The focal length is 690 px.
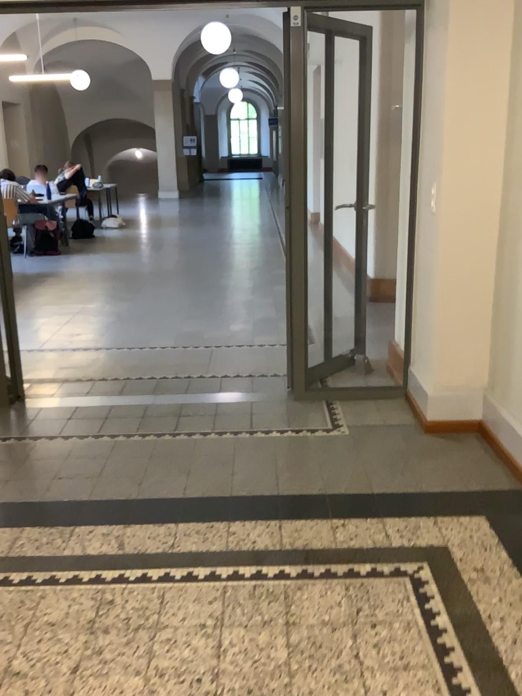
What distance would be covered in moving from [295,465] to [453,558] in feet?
3.02

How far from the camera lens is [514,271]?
3112 millimetres

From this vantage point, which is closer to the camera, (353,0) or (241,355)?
(353,0)

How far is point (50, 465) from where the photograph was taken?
324 centimetres

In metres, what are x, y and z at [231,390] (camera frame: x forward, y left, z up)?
(4.13, 0.18, -0.26)

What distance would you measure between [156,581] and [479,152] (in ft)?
7.60

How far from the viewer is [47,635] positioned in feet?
7.00

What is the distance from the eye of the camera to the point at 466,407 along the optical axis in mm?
3529

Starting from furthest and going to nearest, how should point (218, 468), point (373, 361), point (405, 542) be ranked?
point (373, 361), point (218, 468), point (405, 542)

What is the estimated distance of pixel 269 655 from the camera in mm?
2039

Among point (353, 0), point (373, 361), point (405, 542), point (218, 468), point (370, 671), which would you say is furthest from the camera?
point (373, 361)

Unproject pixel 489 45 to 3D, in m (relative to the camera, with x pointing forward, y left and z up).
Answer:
(3.04, -1.02, 1.35)

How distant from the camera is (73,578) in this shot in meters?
2.41

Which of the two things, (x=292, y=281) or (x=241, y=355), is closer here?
(x=292, y=281)

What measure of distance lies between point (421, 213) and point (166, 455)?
180cm

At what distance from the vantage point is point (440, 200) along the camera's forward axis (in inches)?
129

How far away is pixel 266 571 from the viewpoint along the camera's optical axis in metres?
2.43

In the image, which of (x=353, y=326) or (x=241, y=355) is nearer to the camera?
(x=353, y=326)

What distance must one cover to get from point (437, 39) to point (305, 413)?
1.99m

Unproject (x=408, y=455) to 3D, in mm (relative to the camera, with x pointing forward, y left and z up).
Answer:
(3256, -691, -503)

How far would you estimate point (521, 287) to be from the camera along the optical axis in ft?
9.96

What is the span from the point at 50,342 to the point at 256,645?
133 inches

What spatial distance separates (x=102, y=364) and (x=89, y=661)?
2.73 m
